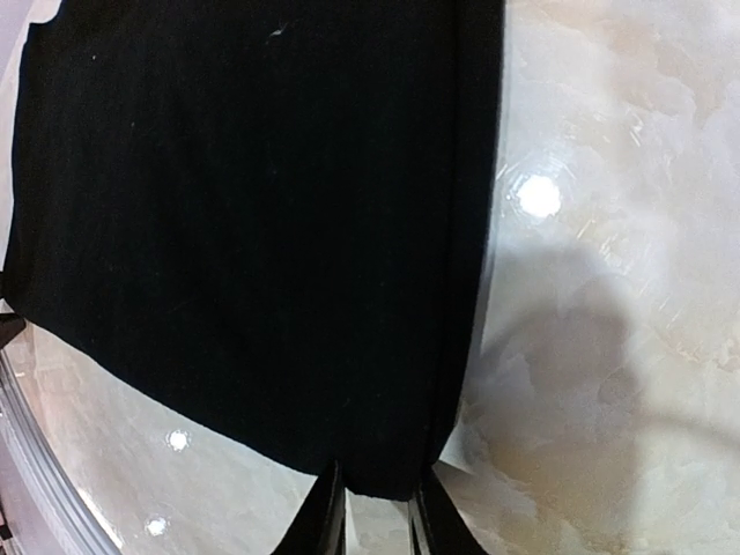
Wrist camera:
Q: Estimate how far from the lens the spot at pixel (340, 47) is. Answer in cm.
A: Close to 9.9 cm.
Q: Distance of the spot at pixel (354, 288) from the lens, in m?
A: 0.099 m.
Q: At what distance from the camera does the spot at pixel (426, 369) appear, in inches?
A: Depth: 3.6 in.
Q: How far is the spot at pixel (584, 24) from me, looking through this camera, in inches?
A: Close to 3.0 in.
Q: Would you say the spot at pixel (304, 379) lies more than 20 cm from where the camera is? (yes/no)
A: No
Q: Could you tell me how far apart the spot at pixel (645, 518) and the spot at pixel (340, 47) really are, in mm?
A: Around 151 mm.
